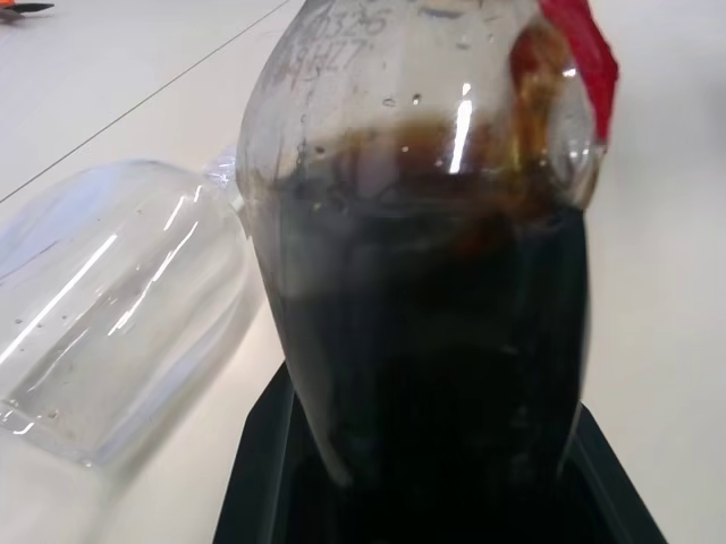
Guess how far point (42, 427) is from the lens. A rough figure will do. Reply in plain English. -> Judging by eye, point (42, 427) is 5 inches from the camera.
Checking: how far is point (120, 414) from my camera right now? A rough figure will do. Reply in plain English. -> The camera is separated from point (120, 414) by 6 inches.
Please tell me whether point (252, 340) or point (294, 459) is farther from the camera. Reply in plain English. -> Of the pair point (252, 340) and point (294, 459), the one farther out is point (252, 340).
Range to point (38, 415)? A rough figure will do. Reply in plain English. -> Point (38, 415) has a depth from the camera of 6 inches.
